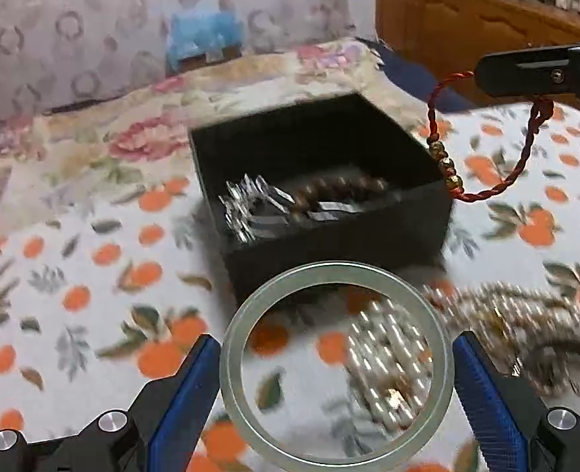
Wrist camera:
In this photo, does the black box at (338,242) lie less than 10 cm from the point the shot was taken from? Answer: no
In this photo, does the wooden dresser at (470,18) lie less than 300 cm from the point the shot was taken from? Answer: yes
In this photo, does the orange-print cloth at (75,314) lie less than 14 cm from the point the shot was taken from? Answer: no
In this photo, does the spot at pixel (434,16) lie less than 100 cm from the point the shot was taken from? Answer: no
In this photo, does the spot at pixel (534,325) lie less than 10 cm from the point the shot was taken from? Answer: no
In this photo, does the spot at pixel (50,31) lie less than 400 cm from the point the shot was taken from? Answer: yes
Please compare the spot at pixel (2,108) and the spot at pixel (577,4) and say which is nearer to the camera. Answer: It looks like the spot at pixel (577,4) is nearer.
